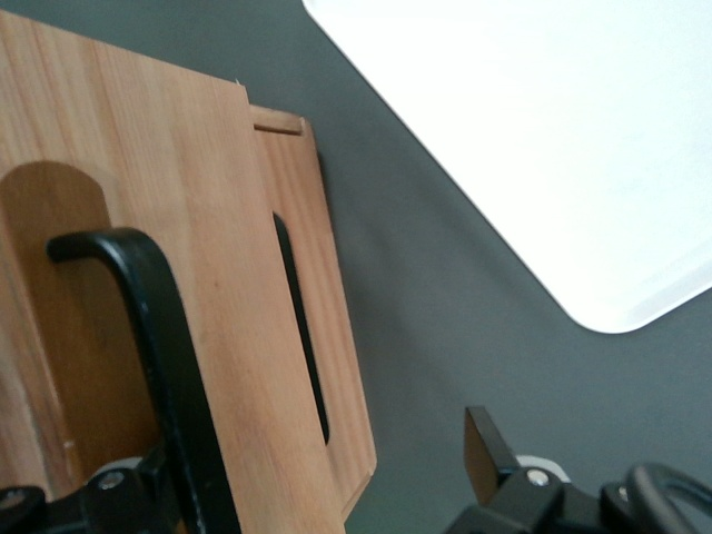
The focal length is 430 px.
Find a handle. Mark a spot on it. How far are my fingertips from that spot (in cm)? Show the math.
Where the fingertips would meet: at (334, 414), depth ≈ 15.5 cm
Handle: at (139, 267), depth ≈ 11.8 cm
Ahead = object depth − fingertip depth = 11.8 − 15.5 = -3.7 cm
Right of the fingertips ≈ -5.2 cm
Down from the fingertips ≈ -5.3 cm
Distance = √(ahead² + right² + down²) = √((-3.7)² + (-5.2)² + (-5.3)²) = 8.3 cm
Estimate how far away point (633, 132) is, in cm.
28.9
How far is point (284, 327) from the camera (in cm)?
23.2
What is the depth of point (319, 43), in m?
0.371
